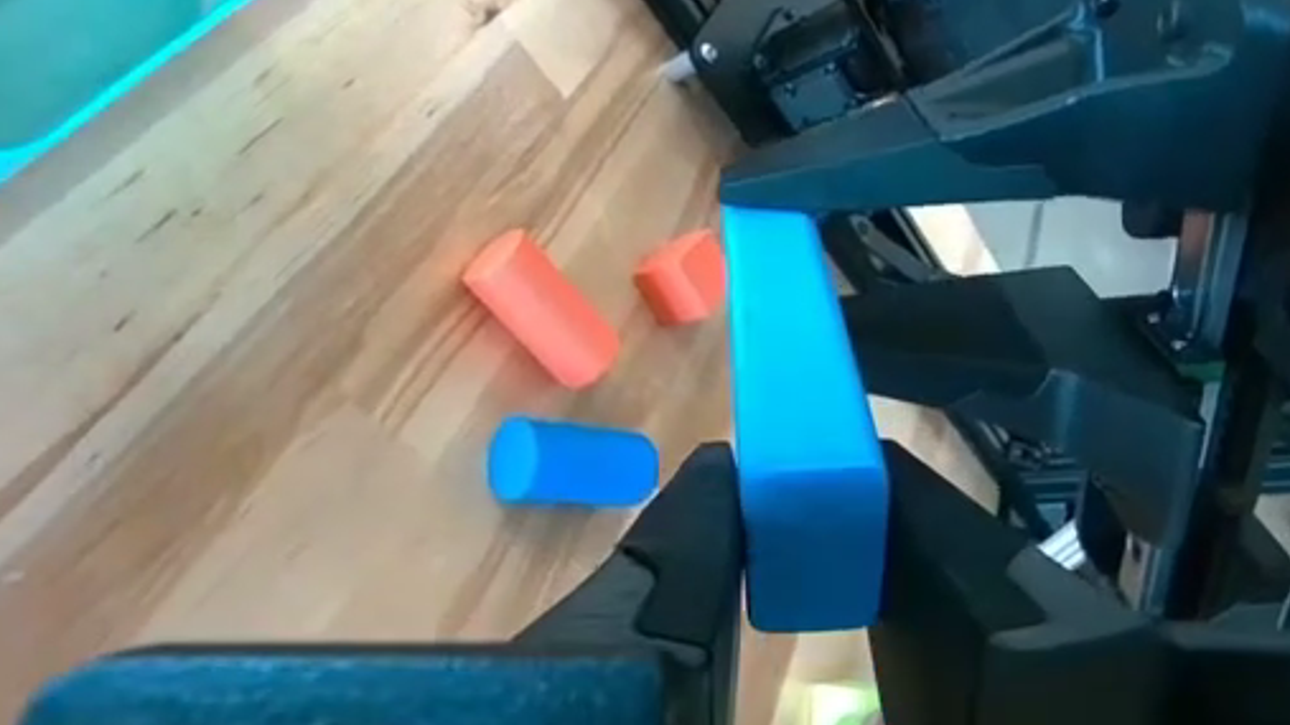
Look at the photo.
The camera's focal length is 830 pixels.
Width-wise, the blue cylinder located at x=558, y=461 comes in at 29 mm.
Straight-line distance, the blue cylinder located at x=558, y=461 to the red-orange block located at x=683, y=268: 110 mm.
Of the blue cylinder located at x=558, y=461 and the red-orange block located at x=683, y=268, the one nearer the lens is the blue cylinder.
